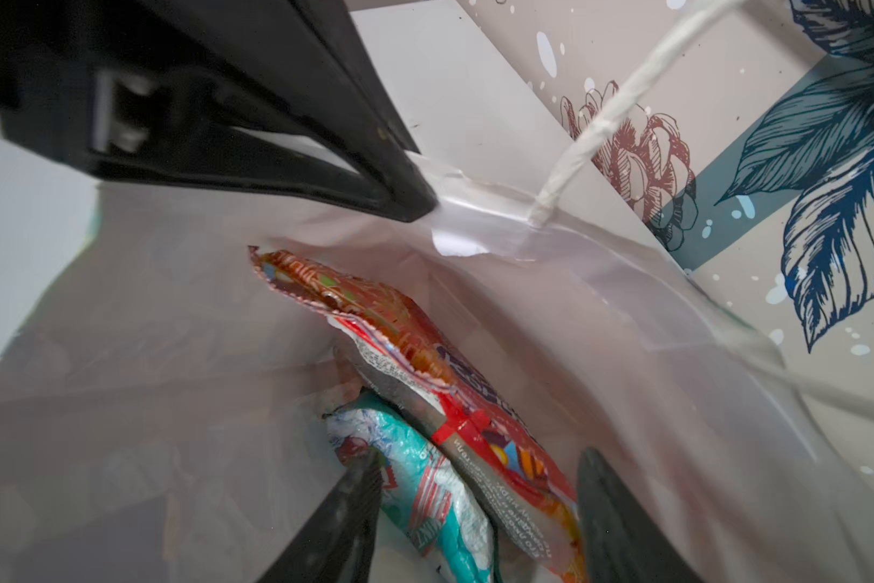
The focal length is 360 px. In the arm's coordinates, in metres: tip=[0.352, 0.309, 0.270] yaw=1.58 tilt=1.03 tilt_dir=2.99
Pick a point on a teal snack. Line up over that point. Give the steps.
Teal snack: pixel (430, 505)
Going straight down, the gripper lands at: (421, 482)
Gap right in the picture: about 0.008 m
Gap up in the picture: about -0.011 m
Picture right, in the arm's axes = (cos(yaw), sin(yaw)) = (cos(1.58), sin(1.58)) = (-0.009, 1.000)
Picture up, in the arm's axes = (-sin(yaw), cos(yaw)) = (-1.000, -0.009)
Move = gap right * picture right + gap up * picture up = 0.008 * (-0.009, 1.000) + (-0.011) * (-1.000, -0.009) = (0.011, 0.008) m
New position = tip + move = (0.352, 0.309) + (0.011, 0.008) = (0.363, 0.317) m
Distance to move = sqrt(0.011^2 + 0.008^2) = 0.014 m
Lined up before the move (within 0.02 m)? 0.014 < 0.02, so yes
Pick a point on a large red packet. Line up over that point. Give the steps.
Large red packet: pixel (402, 350)
Going straight down, the gripper lands at: (421, 482)
Gap right in the picture: about -0.023 m
Gap up in the picture: about 0.039 m
Picture right, in the arm's axes = (cos(yaw), sin(yaw)) = (cos(1.58), sin(1.58)) = (-0.009, 1.000)
Picture up, in the arm's axes = (-sin(yaw), cos(yaw)) = (-1.000, -0.009)
Move = gap right * picture right + gap up * picture up = -0.023 * (-0.009, 1.000) + 0.039 * (-1.000, -0.009) = (-0.039, -0.023) m
New position = tip + move = (0.352, 0.309) + (-0.039, -0.023) = (0.313, 0.286) m
Distance to move = sqrt((-0.039)^2 + (-0.023)^2) = 0.045 m
Lined up before the move (within 0.02 m)? 0.045 >= 0.02, so no
